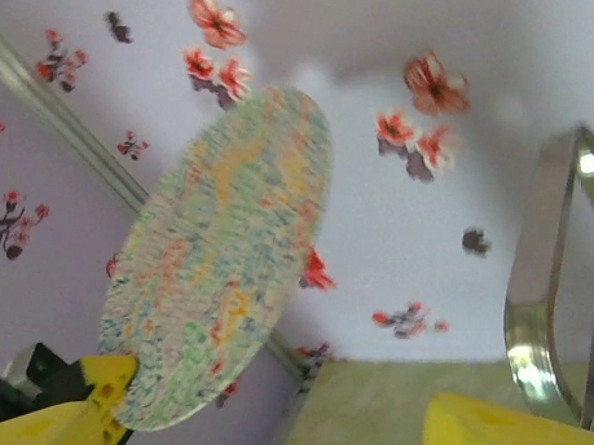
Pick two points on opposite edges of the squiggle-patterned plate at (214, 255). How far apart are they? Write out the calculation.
Real size ~ 24.1 cm
Opposite edges: (126, 426), (299, 92)
Apparent size = sqrt((299 - 126)**2 + (426 - 92)**2) = 376 px
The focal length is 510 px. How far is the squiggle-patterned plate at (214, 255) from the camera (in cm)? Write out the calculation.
Depth = focal length * real size / apparent size = 510 * 24.1 / 376 = 32.7 cm
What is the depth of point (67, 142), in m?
0.790
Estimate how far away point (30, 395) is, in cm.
36.8
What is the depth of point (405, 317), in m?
0.746
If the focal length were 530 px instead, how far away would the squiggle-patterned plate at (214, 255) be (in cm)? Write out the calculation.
Depth = focal length * real size / apparent size = 530 * 24.1 / 376 = 34.0 cm
